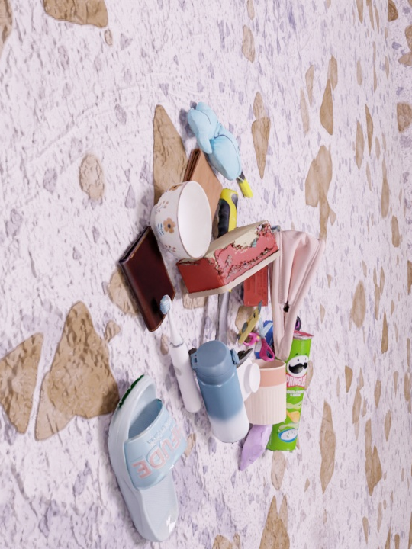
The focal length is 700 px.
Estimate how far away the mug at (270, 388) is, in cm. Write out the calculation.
Edge pixels: (265, 360), (265, 425)
Physical size parallel to the image plane ≈ 12.2 cm
Size in the image = 425 − 360 = 65 px
Depth = focal length × physical size ÷ size in the image = 700 × 12.2 ÷ 65 = 131.4 cm
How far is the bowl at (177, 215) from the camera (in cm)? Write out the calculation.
Edge pixels: (183, 182), (183, 259)
Physical size parallel to the image plane ≈ 11.2 cm
Size in the image = 259 − 182 = 77 px
Depth = focal length × physical size ÷ size in the image = 700 × 11.2 ÷ 77 = 101.8 cm
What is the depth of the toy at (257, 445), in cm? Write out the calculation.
Edge pixels: (258, 424), (243, 470)
Physical size parallel to the image plane ≈ 9.0 cm
Size in the image = √((258 − 243)² + (470 − 424)²) = 48 px
Depth = focal length × physical size ÷ size in the image = 700 × 9.0 ÷ 48 = 131.2 cm
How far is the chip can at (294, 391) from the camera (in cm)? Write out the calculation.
Edge pixels: (307, 333), (280, 451)
Physical size parallel to the image plane ≈ 23.9 cm
Size in the image = √((307 − 280)² + (451 − 333)²) = 121 px
Depth = focal length × physical size ÷ size in the image = 700 × 23.9 ÷ 121 = 138.3 cm
